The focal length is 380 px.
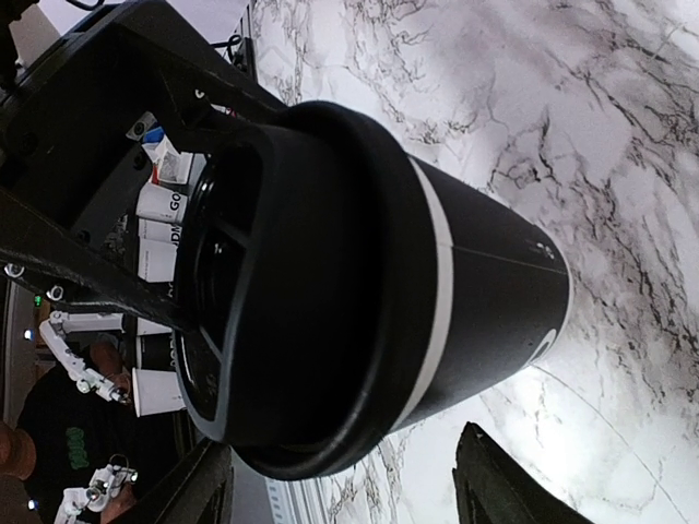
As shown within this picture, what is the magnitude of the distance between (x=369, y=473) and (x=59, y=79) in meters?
0.258

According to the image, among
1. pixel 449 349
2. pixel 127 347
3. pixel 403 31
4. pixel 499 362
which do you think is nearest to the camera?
pixel 449 349

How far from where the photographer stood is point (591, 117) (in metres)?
0.121

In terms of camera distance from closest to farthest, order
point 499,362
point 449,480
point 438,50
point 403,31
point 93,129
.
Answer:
point 499,362, point 93,129, point 449,480, point 438,50, point 403,31

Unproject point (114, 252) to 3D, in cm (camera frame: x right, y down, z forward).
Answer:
(-43.8, -1.3, 64.1)

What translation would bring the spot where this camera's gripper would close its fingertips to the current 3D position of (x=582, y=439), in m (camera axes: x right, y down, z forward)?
(0.094, 0.019, 0.021)

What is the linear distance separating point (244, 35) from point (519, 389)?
0.630m

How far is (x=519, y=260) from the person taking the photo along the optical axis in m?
0.089

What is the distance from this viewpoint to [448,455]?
0.555ft

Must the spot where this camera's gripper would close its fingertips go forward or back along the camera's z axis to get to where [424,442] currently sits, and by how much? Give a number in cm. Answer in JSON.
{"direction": "forward", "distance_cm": 9.0}

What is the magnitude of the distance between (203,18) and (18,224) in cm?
67.2

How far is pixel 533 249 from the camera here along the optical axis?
0.100 metres

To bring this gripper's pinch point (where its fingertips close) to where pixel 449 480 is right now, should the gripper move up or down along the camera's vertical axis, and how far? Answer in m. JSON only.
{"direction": "down", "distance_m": 0.062}

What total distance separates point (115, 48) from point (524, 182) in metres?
0.169

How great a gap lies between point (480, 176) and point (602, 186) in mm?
62

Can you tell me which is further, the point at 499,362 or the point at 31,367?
the point at 31,367

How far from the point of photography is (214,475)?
0.078m

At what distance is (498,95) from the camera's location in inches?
6.28

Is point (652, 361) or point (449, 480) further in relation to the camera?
point (449, 480)

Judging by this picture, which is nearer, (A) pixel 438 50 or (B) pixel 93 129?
(B) pixel 93 129

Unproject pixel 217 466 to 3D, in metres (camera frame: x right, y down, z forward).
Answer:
(-0.031, 0.052, 0.081)

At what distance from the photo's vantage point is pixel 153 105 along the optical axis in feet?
0.412

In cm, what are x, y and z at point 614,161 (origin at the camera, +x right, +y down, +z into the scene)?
(10.4, -3.7, 11.4)

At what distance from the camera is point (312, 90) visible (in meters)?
0.315

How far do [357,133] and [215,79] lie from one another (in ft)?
0.191

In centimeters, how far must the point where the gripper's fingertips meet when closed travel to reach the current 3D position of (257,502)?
37.4

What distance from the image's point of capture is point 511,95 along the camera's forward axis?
153mm
